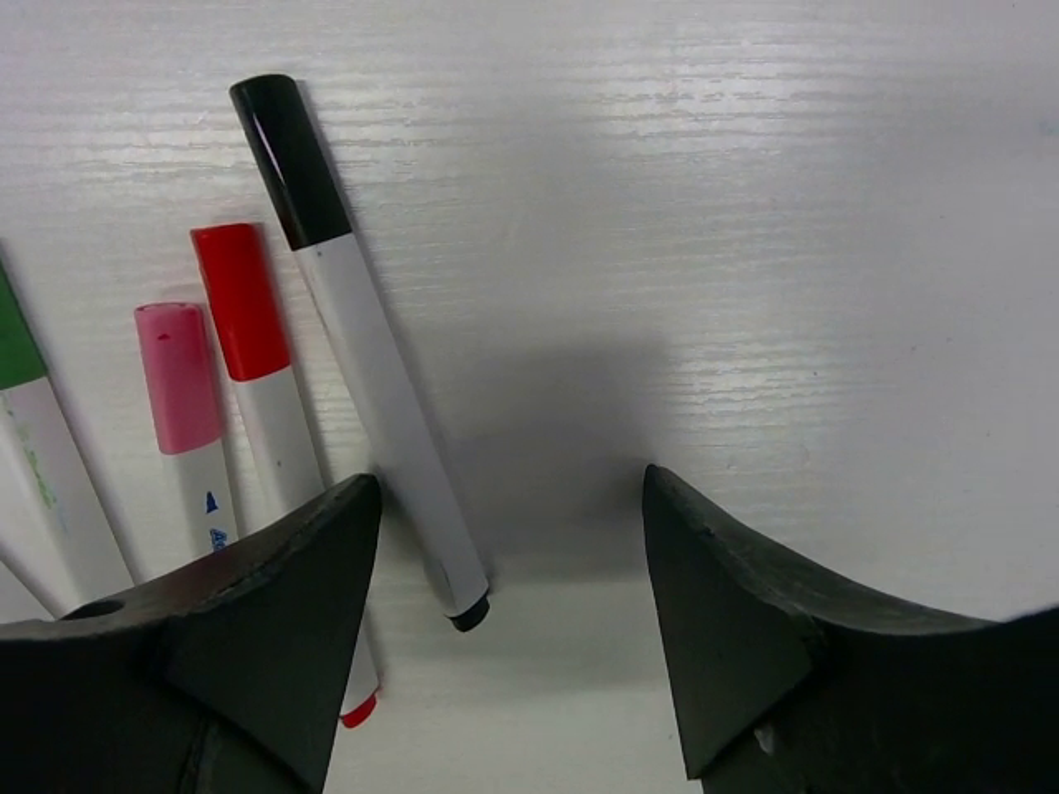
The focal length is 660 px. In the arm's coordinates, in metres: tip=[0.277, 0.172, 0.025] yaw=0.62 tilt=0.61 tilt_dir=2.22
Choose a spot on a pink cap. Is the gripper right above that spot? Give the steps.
Pink cap: at (174, 348)
Where the gripper would land: (510, 483)
Gap right in the image ≈ -0.068 m
Gap up in the image ≈ 0.034 m
Image right, in the arm's axes = (cos(yaw), sin(yaw)) = (cos(0.62), sin(0.62)) = (0.814, 0.581)
Image up, in the arm's axes = (-sin(yaw), cos(yaw)) = (-0.581, 0.814)
Move = gap right * image right + gap up * image up = -0.068 * (0.814, 0.581) + 0.034 * (-0.581, 0.814) = (-0.075, -0.012) m
New position = tip + move = (0.277, 0.172) + (-0.075, -0.012) = (0.202, 0.160) m
Length of the move = sqrt((-0.075)^2 + (-0.012)^2) = 0.076 m
Lined up (within 0.02 m)? 0.076 >= 0.02, so no
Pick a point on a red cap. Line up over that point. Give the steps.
Red cap: at (234, 268)
Where the gripper would land: (510, 483)
Gap right in the image ≈ -0.053 m
Gap up in the image ≈ 0.050 m
Image right, in the arm's axes = (cos(yaw), sin(yaw)) = (cos(0.62), sin(0.62)) = (0.814, 0.581)
Image up, in the arm's axes = (-sin(yaw), cos(yaw)) = (-0.581, 0.814)
Move = gap right * image right + gap up * image up = -0.053 * (0.814, 0.581) + 0.050 * (-0.581, 0.814) = (-0.072, 0.010) m
New position = tip + move = (0.277, 0.172) + (-0.072, 0.010) = (0.205, 0.182) m
Length of the move = sqrt((-0.072)^2 + 0.010^2) = 0.073 m
Lined up before the move (within 0.02 m)? 0.073 >= 0.02, so no
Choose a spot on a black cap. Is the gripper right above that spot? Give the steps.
Black cap: at (273, 116)
Where the gripper would land: (510, 483)
Gap right in the image ≈ -0.042 m
Gap up in the image ≈ 0.078 m
Image right, in the arm's axes = (cos(yaw), sin(yaw)) = (cos(0.62), sin(0.62)) = (0.814, 0.581)
Image up, in the arm's axes = (-sin(yaw), cos(yaw)) = (-0.581, 0.814)
Move = gap right * image right + gap up * image up = -0.042 * (0.814, 0.581) + 0.078 * (-0.581, 0.814) = (-0.080, 0.039) m
New position = tip + move = (0.277, 0.172) + (-0.080, 0.039) = (0.197, 0.211) m
Length of the move = sqrt((-0.080)^2 + 0.039^2) = 0.089 m
Lined up (within 0.02 m)? 0.089 >= 0.02, so no
